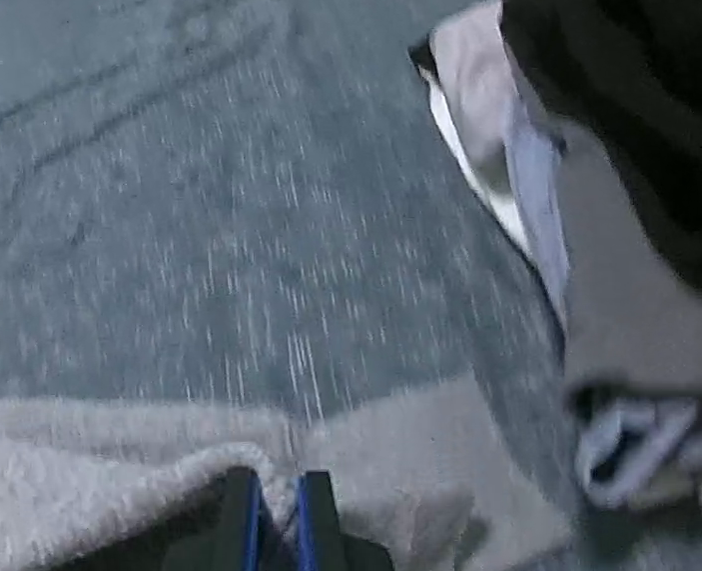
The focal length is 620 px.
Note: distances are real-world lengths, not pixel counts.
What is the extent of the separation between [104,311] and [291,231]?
0.361 ft

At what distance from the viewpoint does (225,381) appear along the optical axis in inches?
10.40

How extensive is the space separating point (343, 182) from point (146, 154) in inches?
5.61

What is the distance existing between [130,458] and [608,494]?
166mm

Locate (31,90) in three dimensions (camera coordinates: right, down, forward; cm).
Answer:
(-27.7, -17.9, 47.3)

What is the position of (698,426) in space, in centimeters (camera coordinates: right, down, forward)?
(9.7, 3.6, 14.7)

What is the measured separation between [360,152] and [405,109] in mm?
70

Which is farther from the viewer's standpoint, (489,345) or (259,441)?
(489,345)

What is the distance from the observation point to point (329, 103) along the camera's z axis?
446mm

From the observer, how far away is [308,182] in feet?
1.21

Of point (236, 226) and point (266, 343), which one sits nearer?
point (266, 343)

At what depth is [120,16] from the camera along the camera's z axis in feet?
1.94

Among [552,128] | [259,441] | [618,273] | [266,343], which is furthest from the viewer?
[266,343]

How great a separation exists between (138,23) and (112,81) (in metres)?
0.14

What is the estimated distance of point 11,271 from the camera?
0.32 m

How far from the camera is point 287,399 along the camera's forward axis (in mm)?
256

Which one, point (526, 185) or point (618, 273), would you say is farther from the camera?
point (526, 185)

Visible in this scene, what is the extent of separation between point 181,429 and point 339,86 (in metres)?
0.33

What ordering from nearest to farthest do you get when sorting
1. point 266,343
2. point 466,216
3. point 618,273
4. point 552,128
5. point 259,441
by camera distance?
point 618,273, point 259,441, point 552,128, point 266,343, point 466,216

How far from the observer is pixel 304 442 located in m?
0.22

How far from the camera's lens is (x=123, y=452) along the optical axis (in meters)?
0.21

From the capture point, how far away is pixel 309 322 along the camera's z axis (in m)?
0.29

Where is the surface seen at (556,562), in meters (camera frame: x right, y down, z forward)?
(0.075, 0.095, 0.193)
